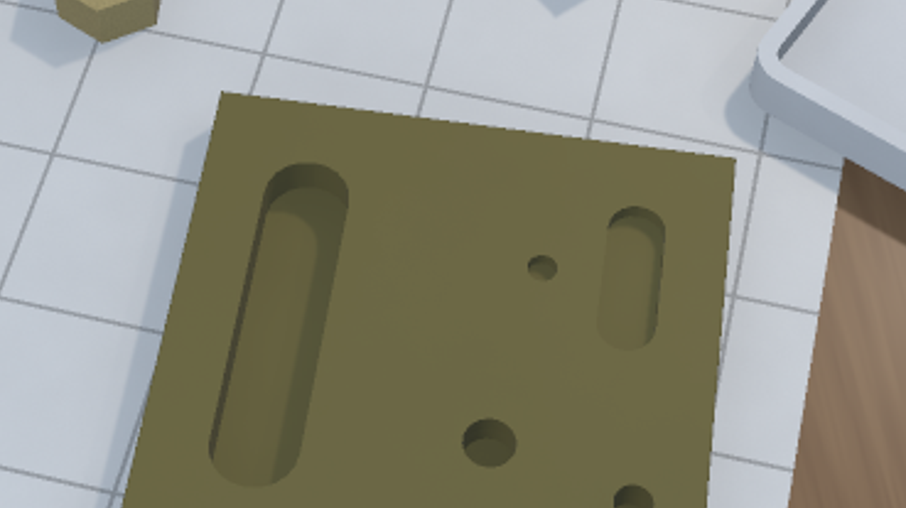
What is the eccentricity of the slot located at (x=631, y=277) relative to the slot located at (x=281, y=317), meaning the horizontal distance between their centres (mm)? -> 103
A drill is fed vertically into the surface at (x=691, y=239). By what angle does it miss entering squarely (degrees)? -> 0
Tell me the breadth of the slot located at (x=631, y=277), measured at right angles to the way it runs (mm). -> 17
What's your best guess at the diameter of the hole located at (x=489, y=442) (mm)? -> 15
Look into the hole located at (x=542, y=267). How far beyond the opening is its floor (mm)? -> 4
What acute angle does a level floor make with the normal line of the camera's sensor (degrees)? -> 58
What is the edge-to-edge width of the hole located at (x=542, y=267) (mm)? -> 9
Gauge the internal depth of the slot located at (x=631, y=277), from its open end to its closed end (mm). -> 5
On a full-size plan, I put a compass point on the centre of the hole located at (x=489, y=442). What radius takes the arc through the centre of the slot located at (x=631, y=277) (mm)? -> 69
